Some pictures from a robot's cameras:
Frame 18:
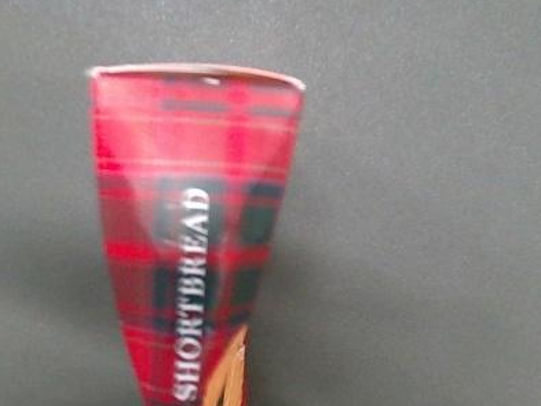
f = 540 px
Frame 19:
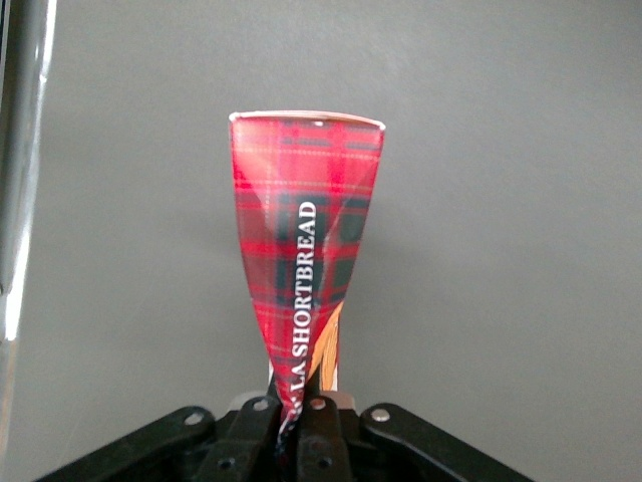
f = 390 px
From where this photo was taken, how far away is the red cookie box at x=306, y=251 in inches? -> 4.2 inches
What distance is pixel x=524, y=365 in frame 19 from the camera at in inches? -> 16.5 inches
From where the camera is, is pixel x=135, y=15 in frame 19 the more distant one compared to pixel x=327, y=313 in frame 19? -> yes
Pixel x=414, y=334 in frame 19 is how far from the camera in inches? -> 16.3 inches
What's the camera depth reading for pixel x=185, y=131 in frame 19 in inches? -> 14.5 inches
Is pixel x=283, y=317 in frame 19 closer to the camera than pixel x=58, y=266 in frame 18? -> yes
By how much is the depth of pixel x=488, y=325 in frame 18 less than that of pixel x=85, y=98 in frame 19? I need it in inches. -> 5.5 inches
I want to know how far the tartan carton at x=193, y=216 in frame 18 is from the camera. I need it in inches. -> 4.1 inches
